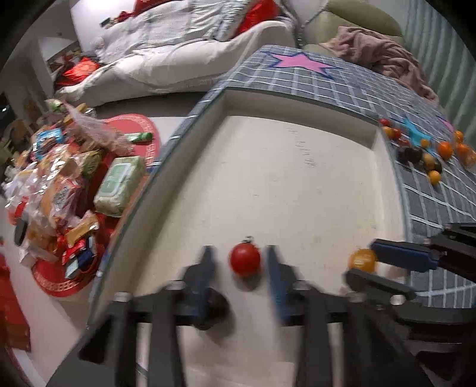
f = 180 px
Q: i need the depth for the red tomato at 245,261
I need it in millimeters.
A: 111 millimeters
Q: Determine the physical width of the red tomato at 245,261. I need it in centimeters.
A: 2.1 centimeters
